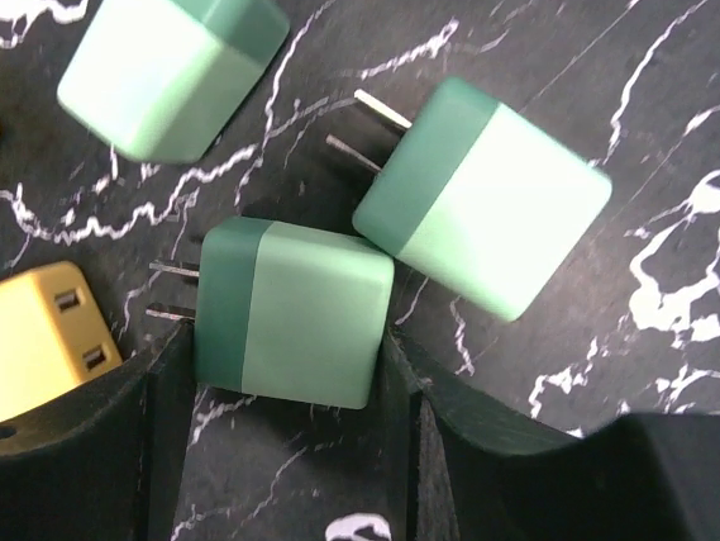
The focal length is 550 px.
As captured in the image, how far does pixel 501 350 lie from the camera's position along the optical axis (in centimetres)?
15.6

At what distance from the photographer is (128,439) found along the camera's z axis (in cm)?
8.8

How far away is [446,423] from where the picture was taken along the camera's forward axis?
81 mm

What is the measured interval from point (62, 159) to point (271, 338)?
0.087m

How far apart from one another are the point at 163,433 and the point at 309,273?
4.6 centimetres

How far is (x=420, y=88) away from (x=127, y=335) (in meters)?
0.112

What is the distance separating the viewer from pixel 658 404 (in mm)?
156

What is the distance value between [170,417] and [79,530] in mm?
46

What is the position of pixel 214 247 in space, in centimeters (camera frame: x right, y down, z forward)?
(-3.4, -0.5, 12.6)

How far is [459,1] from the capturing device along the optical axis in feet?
0.464

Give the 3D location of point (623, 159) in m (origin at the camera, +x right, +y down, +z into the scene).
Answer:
(0.067, -0.029, 0.146)

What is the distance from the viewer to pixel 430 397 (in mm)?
94

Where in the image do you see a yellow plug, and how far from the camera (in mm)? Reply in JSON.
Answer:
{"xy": [12, 342], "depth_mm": 139}

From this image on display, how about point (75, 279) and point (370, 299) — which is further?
point (75, 279)

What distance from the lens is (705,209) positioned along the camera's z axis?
14.7cm

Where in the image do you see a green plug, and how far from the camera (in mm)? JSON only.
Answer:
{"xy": [294, 303], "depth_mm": 128}

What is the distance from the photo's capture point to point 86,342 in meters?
0.149
